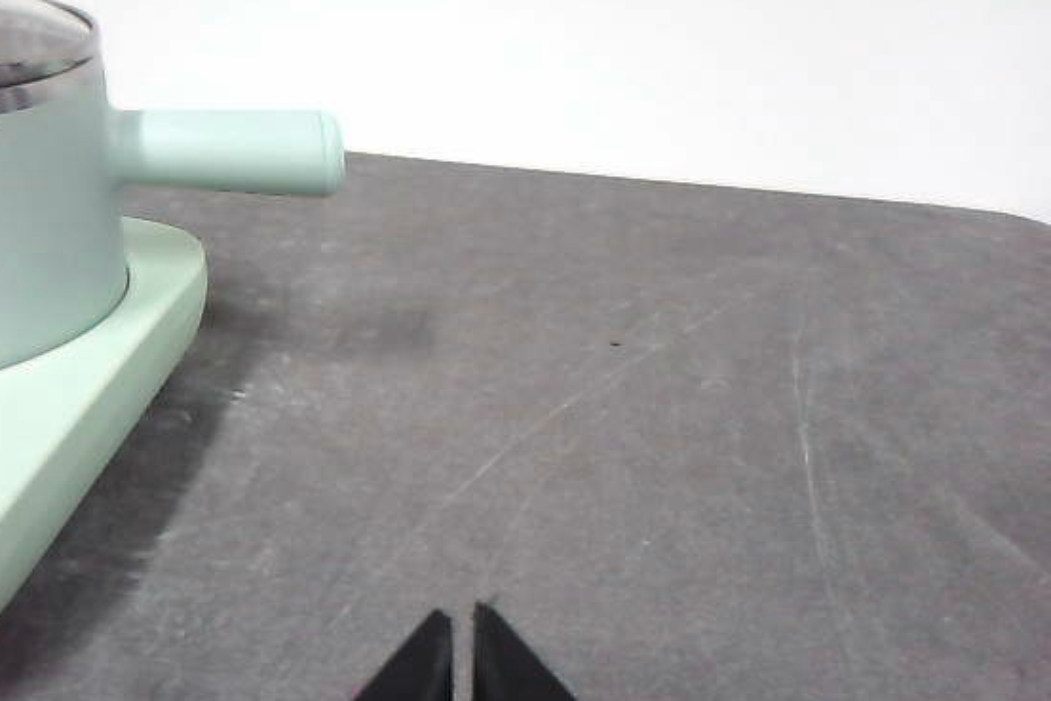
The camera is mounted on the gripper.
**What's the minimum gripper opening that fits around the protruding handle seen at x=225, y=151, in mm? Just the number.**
28

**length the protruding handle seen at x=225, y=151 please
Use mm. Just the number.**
80

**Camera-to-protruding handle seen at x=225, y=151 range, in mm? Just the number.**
311

